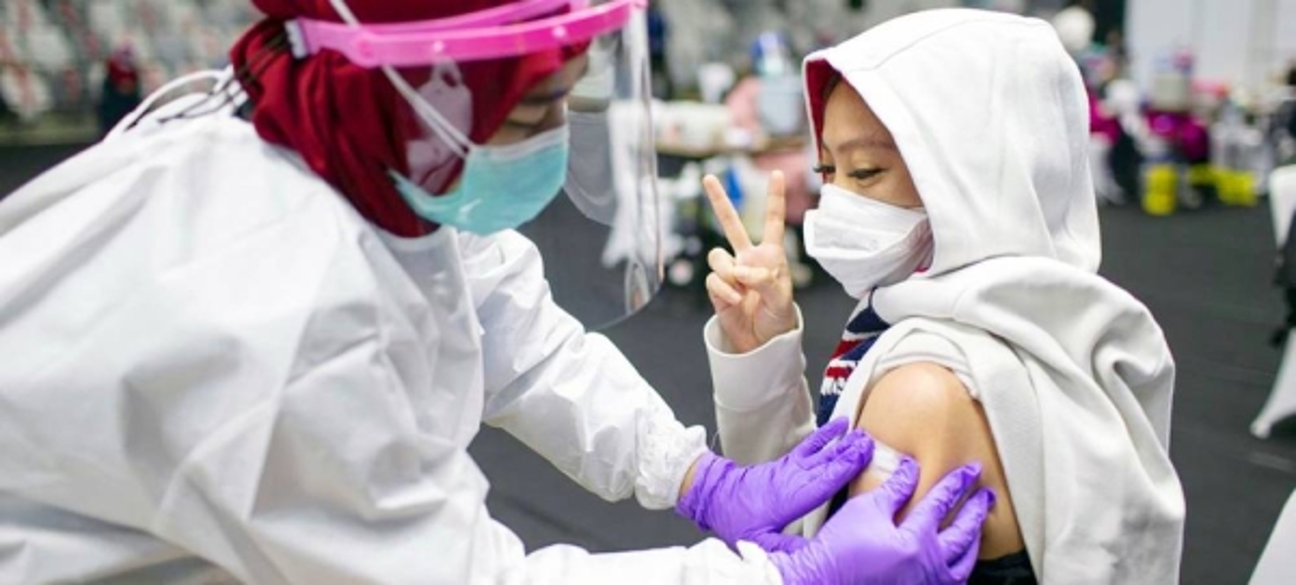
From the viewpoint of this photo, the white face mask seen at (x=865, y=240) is 5.1 feet away.
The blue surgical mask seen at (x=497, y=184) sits 4.5 feet from the camera.
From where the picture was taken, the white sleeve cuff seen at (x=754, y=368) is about 5.5 feet away.
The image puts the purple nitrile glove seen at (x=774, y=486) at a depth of 5.1 feet.
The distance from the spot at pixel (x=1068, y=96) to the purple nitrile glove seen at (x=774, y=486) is 1.4 feet.
